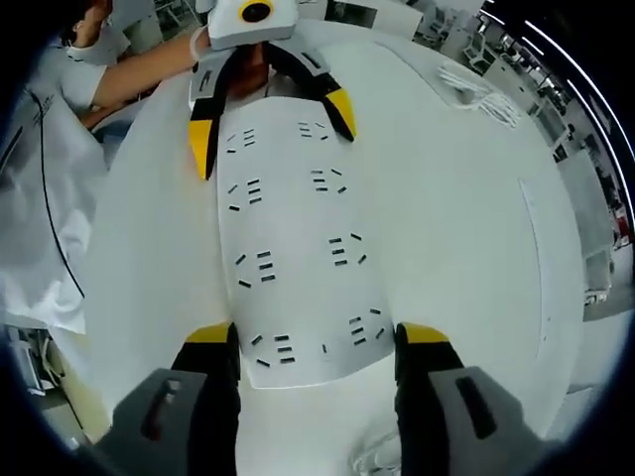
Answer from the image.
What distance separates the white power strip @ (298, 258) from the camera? 4.4 inches
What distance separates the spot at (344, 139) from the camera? 6.9 inches
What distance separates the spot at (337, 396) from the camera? 4.6 inches
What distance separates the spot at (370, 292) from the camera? 4.4 inches
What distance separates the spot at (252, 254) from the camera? 4.5 inches
